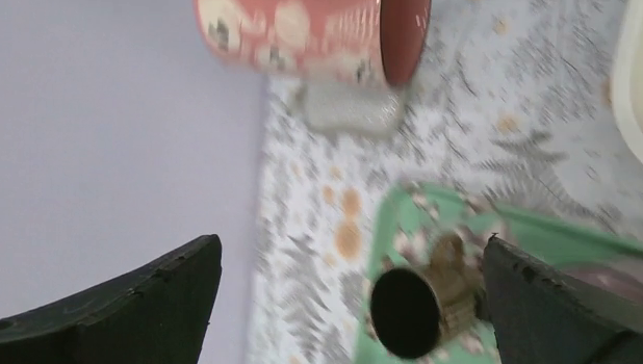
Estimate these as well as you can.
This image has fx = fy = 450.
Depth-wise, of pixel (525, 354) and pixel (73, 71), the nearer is pixel (525, 354).
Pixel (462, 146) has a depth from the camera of 0.375 m.
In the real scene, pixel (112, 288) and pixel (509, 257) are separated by 0.097 m, point to point.
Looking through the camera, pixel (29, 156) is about 0.468 m away.
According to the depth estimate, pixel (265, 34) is 0.239 m from the camera.
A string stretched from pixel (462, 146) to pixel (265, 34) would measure 0.207 m.
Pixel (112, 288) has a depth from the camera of 0.098 m.
